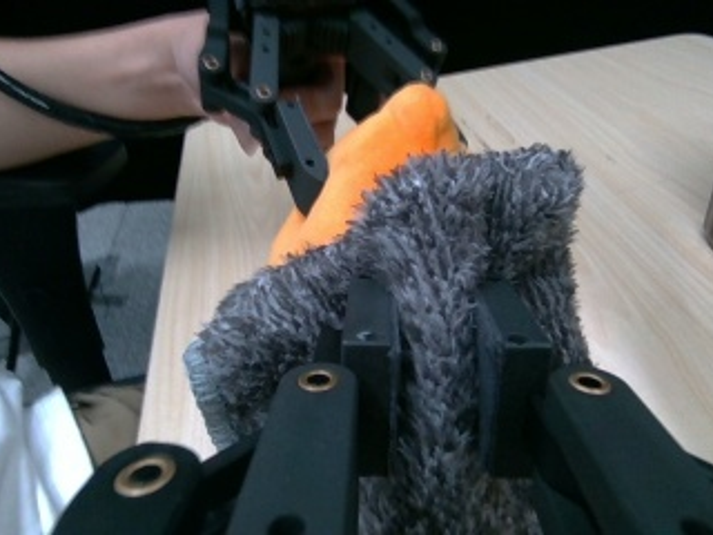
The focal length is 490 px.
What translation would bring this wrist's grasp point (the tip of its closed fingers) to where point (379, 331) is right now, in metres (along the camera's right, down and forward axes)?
(-0.010, 0.003, -0.039)

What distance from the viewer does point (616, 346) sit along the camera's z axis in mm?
241

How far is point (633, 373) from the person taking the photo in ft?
0.75

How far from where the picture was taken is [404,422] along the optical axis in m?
0.08

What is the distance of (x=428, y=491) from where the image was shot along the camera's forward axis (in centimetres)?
7.7

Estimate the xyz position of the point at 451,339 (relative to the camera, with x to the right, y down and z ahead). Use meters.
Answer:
(0.016, 0.012, 0.080)

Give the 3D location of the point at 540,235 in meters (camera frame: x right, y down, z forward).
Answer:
(0.034, -0.006, 0.087)

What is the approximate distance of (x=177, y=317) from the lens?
300 mm

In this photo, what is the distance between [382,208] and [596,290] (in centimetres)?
22.9

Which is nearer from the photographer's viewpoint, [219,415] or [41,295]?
[219,415]

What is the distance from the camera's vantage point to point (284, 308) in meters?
0.09

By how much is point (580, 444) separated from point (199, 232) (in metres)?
0.34

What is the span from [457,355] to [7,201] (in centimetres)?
38.7

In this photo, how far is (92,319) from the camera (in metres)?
0.50

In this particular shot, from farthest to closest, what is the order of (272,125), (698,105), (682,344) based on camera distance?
(698,105) > (682,344) > (272,125)

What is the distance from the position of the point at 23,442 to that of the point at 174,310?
12.1cm

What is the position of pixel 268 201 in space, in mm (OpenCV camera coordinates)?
(-69, -52, 387)

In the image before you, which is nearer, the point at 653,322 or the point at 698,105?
the point at 653,322

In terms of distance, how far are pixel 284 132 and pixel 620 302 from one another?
0.21m

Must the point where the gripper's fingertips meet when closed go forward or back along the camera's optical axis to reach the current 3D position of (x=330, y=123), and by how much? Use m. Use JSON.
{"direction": "forward", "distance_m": 0.139}

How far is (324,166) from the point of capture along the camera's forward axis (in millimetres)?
162

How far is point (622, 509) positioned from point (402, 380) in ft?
0.13

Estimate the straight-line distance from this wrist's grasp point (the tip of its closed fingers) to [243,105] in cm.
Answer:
11.0

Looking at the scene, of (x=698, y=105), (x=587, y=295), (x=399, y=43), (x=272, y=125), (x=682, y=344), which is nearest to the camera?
(x=272, y=125)

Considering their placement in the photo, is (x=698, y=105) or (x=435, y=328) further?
(x=698, y=105)

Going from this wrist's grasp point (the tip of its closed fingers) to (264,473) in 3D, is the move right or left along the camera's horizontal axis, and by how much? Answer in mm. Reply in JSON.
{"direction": "left", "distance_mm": 23}

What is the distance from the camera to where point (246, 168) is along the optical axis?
0.43 metres
